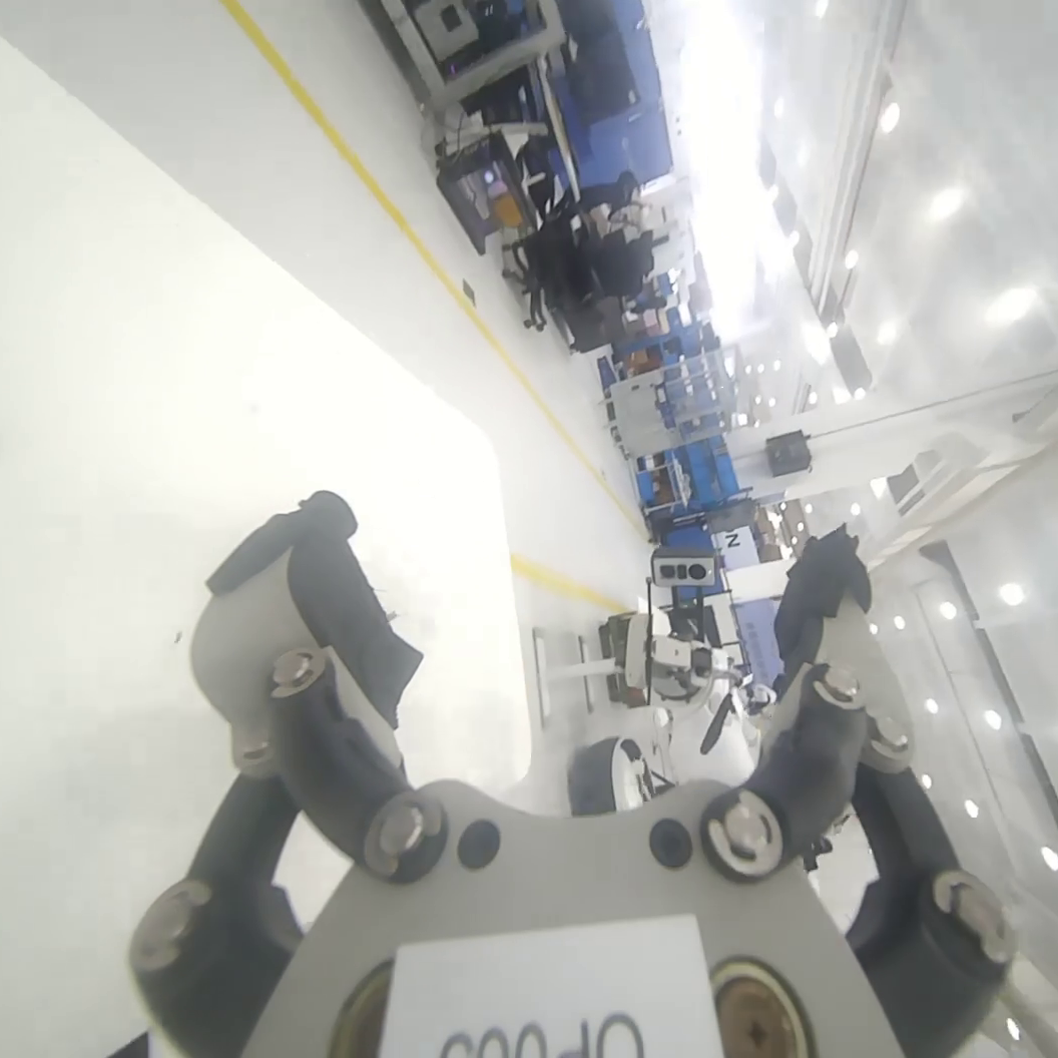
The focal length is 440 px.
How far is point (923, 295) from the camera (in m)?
5.070
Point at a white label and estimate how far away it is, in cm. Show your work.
Location: (613, 990)
Edges: (392, 986), (709, 986)
Size in pixels = 709 - 392 = 317 px
True size ≈ 3.4 cm
Depth = focal length · true size / size in pixels = 440 · 3.4 / 317 = 4.7 cm
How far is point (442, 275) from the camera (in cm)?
231.3
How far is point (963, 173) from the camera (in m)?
4.213
